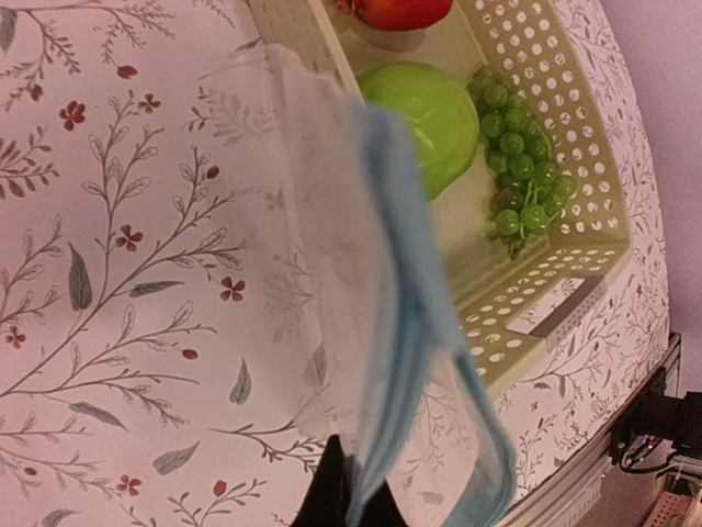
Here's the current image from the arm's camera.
Can you tell how far the surface at x=167, y=171 is from the camera? Tell me briefly.
It's 7.1 inches away.

what's the real distance the surface at x=592, y=438 to the surface at x=42, y=384
Tell me briefly.
Around 20.6 inches.

Can you measure the surface at x=104, y=339 to the surface at x=182, y=23? Tell me briefly.
The distance is about 7.4 inches.

Is the camera more than 14 inches away from the surface at x=42, y=384? (yes/no)
no

How far back is the surface at x=576, y=21 relative to the surface at x=182, y=23, as seen by the camera? Tell me briefly.
Close to 7.8 inches.

depth of the surface at x=104, y=339
Tell me briefly.
Depth: 6.4 inches.

